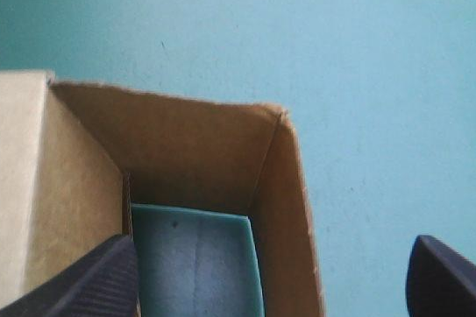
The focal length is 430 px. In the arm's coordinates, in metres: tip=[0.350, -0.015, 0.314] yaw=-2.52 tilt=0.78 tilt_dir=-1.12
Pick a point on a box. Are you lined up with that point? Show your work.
Box: pixel (197, 151)
Where the gripper would land if it went straight down: (213, 311)
Gap right in the image ≈ -0.024 m
Gap up in the image ≈ 0.082 m
Image right, in the arm's axes = (cos(yaw), sin(yaw)) = (cos(-2.52), sin(-2.52)) = (-0.813, -0.582)
Image up, in the arm's axes = (-sin(yaw), cos(yaw)) = (0.582, -0.813)
Move = gap right × image right + gap up × image up = -0.024 × (-0.813, -0.582) + 0.082 × (0.582, -0.813) = (0.067, -0.053) m
Target = tip + move = (0.350, -0.015) + (0.067, -0.053) = (0.417, -0.068) m
Distance to move = √(0.067² + (-0.053)²) = 0.085 m
Lined up (within 0.02 m)? 0.085 ≥ 0.02, so no
